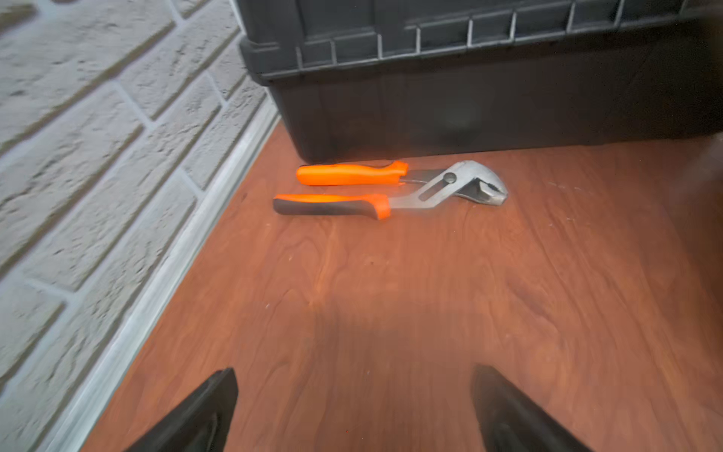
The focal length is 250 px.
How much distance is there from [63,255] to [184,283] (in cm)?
8.4

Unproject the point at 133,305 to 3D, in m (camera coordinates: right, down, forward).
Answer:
(-0.219, 0.070, 0.247)

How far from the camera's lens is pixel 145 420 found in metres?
0.184

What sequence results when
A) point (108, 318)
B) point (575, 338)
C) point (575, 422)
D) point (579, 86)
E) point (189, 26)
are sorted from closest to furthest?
point (575, 422) < point (575, 338) < point (579, 86) < point (108, 318) < point (189, 26)

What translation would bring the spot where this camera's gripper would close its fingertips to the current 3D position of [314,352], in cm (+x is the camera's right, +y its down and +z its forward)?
(-3.1, 3.3, 8.7)

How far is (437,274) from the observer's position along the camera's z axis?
196 millimetres

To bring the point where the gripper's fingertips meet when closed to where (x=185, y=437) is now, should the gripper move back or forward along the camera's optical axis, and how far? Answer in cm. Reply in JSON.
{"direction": "back", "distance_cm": 3.0}

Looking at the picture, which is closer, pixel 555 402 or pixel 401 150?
pixel 555 402

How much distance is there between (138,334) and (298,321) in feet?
0.598

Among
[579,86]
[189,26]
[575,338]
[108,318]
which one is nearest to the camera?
[575,338]

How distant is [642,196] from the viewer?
204 millimetres

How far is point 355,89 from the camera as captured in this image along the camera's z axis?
0.218 m

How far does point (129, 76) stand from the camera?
0.729 ft

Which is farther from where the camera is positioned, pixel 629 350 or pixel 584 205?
pixel 584 205

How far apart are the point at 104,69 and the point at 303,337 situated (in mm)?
261

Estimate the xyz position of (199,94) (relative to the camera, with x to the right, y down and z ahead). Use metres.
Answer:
(-0.179, -0.143, 0.286)

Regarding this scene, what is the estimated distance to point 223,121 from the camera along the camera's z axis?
0.319 metres

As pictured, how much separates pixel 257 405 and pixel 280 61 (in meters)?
0.240

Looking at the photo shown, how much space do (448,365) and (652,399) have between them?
0.106 meters

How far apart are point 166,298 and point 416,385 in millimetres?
267

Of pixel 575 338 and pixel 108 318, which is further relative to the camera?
pixel 108 318

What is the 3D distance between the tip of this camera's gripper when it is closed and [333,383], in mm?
87

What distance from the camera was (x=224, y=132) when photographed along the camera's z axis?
322mm

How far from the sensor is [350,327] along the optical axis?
0.187 meters

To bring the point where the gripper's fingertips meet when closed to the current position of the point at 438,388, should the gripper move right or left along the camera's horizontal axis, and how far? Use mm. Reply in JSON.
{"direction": "right", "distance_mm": 50}

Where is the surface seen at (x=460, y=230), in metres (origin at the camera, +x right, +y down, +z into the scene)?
(0.087, 0.001, 0.213)

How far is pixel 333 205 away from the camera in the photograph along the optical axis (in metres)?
0.245
